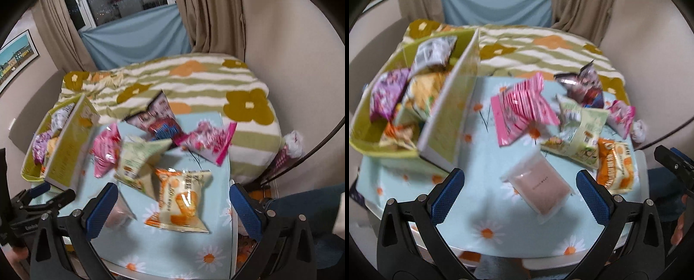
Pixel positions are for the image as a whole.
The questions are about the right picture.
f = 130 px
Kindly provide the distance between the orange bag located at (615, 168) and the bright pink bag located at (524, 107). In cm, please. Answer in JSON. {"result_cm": 18.8}
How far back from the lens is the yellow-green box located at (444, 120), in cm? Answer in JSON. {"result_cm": 14.5}
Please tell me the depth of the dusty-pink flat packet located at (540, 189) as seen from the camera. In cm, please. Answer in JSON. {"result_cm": 17.6}
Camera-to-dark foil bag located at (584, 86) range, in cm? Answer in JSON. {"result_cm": 22.7}
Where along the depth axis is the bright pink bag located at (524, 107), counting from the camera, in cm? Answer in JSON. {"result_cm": 20.6}
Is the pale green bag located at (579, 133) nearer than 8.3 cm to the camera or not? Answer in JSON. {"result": false}
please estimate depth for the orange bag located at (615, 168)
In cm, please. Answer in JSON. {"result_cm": 17.8}
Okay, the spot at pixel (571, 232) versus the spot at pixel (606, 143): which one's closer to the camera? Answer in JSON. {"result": "spot at pixel (571, 232)"}
